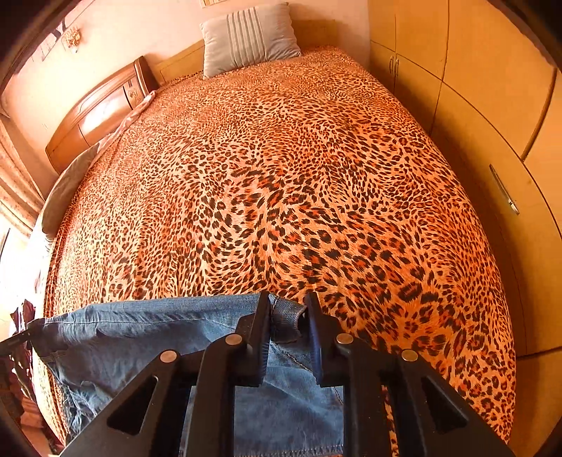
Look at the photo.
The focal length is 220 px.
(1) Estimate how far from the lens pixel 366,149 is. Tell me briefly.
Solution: In this image, the depth of pixel 366,149 is roughly 13.1 inches.
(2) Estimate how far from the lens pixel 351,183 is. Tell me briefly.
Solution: In this image, the depth of pixel 351,183 is roughly 11.7 inches.
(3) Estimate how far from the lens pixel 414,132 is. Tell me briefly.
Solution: In this image, the depth of pixel 414,132 is roughly 13.6 inches.
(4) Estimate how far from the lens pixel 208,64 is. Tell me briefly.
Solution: In this image, the depth of pixel 208,64 is roughly 32.4 inches.
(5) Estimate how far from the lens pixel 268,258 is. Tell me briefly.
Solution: In this image, the depth of pixel 268,258 is roughly 10.1 inches.
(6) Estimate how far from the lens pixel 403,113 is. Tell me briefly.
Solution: In this image, the depth of pixel 403,113 is roughly 15.2 inches.
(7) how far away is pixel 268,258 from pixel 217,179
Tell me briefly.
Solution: The straight-line distance between pixel 217,179 and pixel 268,258 is 7.1 inches.
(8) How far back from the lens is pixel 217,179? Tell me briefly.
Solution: Looking through the camera, pixel 217,179 is about 13.6 inches away.
